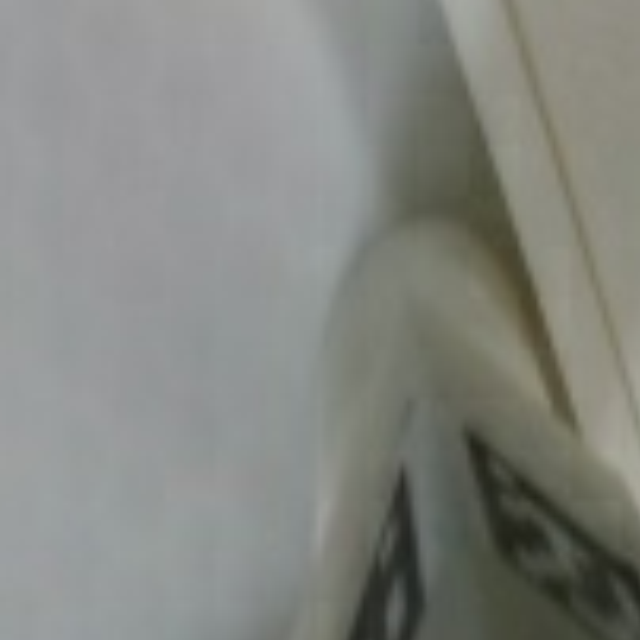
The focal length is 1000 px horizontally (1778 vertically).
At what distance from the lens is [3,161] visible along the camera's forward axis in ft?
0.481

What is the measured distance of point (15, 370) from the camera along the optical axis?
15.3cm

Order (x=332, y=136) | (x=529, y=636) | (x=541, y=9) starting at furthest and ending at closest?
(x=332, y=136) → (x=541, y=9) → (x=529, y=636)

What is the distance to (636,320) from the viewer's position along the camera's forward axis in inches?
4.90

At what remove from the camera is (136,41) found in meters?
0.143

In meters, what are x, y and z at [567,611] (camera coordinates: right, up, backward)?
(0.020, -0.013, -0.079)

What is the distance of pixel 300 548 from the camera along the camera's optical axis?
0.159 m

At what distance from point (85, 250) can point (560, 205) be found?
6.8 centimetres

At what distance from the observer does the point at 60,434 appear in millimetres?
154

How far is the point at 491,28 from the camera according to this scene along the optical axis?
11.7 cm

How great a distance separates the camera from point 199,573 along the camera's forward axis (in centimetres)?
15.9

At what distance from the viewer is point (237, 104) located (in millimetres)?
145

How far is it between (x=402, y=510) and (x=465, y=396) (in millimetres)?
14

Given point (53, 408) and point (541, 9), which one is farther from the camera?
point (53, 408)

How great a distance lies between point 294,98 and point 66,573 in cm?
5.3

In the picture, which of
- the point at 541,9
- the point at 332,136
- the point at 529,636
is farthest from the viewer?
the point at 332,136

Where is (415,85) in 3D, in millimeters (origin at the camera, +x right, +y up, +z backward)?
(14, 19, -144)

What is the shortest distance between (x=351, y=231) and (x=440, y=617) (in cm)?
7.8

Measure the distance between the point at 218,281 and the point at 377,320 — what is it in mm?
26

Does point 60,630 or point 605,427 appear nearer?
point 605,427

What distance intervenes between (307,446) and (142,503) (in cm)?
2.5

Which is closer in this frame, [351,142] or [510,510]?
[510,510]

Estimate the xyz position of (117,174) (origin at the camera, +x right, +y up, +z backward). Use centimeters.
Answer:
(-2.8, 1.2, -14.7)
